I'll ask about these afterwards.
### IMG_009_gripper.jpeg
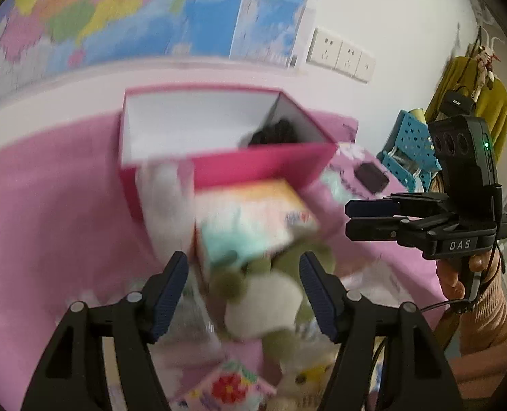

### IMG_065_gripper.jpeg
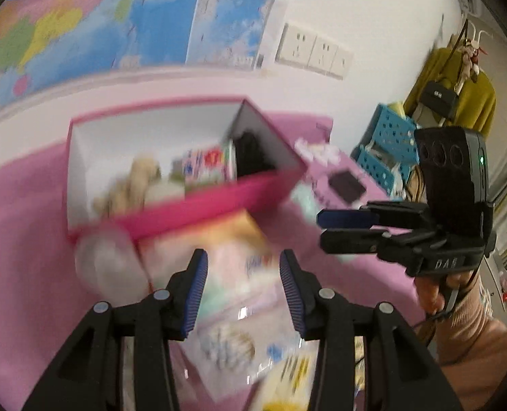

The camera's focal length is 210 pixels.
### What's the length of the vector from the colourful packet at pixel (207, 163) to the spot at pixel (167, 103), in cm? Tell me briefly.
Close to 10.9 centimeters.

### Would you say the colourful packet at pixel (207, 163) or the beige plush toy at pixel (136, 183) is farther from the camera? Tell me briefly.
The more distant is the colourful packet.

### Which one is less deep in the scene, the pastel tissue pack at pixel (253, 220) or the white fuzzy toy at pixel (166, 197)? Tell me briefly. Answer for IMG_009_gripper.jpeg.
The white fuzzy toy, by the look of it.

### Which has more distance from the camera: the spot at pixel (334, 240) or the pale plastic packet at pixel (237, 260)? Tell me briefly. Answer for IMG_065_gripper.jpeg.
Looks like the pale plastic packet at pixel (237, 260).

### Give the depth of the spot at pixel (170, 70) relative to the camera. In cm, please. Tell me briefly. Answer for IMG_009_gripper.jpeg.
About 28.0 centimeters from the camera.

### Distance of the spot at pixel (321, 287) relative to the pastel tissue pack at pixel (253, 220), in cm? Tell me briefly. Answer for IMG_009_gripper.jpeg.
That's roughly 11.7 centimeters.

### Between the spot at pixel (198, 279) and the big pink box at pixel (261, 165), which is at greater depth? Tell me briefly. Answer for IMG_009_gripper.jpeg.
It would be the big pink box at pixel (261, 165).

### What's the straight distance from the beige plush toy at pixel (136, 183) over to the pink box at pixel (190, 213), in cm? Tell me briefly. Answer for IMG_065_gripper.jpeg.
It's about 6.3 centimeters.

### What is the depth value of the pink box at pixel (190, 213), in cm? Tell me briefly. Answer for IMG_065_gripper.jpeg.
Looks like 19.5 centimeters.

